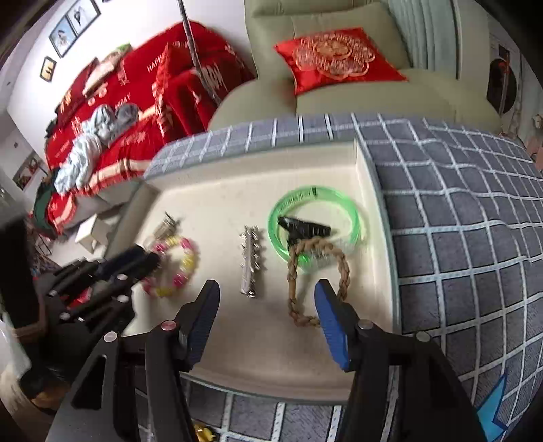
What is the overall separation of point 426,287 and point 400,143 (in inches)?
6.85

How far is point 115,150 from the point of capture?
84.2cm

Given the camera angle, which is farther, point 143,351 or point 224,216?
point 224,216

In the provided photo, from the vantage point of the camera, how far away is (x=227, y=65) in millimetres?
873

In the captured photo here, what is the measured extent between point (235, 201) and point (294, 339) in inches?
5.80

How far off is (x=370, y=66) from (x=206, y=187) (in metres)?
0.697

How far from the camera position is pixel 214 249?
19.1 centimetres

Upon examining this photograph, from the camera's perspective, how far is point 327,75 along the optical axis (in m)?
0.514

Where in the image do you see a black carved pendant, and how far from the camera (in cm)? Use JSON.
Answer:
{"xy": [303, 229], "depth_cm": 15.5}

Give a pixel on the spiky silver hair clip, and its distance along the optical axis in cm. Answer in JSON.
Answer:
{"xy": [249, 261], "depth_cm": 16.6}

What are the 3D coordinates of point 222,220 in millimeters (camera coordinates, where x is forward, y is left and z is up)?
(207, 44, 11)

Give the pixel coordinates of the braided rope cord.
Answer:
(315, 272)

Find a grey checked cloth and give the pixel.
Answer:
(457, 221)

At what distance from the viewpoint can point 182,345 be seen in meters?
0.067

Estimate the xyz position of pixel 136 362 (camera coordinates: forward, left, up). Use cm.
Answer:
(6.2, 5.3, -5.4)

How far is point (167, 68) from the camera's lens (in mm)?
621

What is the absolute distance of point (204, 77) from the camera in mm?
578

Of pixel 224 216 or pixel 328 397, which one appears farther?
pixel 224 216

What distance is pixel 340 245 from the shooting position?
14.8 centimetres

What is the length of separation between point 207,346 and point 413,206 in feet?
0.702

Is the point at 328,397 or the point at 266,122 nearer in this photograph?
the point at 328,397
